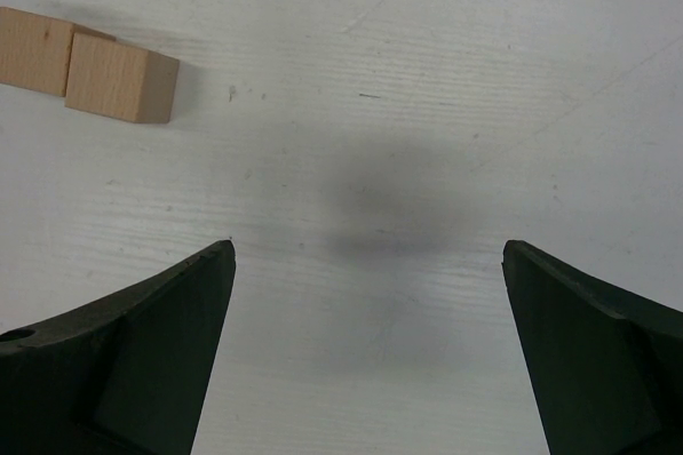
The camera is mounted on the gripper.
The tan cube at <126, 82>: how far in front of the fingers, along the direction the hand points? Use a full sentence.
The remaining forward travel before the fingers are even with the tan cube at <126, 82> is 62mm.
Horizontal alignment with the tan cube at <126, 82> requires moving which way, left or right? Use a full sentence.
With respect to the fingers, the tan cube at <126, 82> is located on the left.
